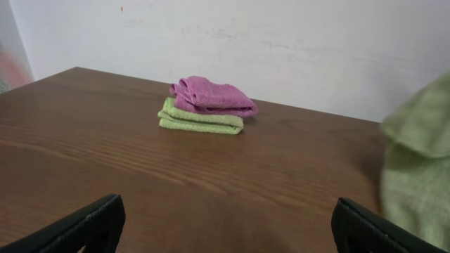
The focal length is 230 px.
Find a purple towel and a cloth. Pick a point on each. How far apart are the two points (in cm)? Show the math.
Purple towel: pixel (205, 98), depth ≈ 42.1 cm
Cloth: pixel (178, 119), depth ≈ 43.7 cm
Gap in the image plane ≈ 6.6 cm
Depth gap = 43.7 - 42.1 = 1.6 cm
Straight-line distance = sqrt(gap in the image plane^2 + depth gap^2) = sqrt(6.6^2 + 1.6^2) = 6.8 cm
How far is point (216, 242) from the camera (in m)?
0.260
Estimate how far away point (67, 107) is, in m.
0.466
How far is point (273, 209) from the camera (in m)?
0.309
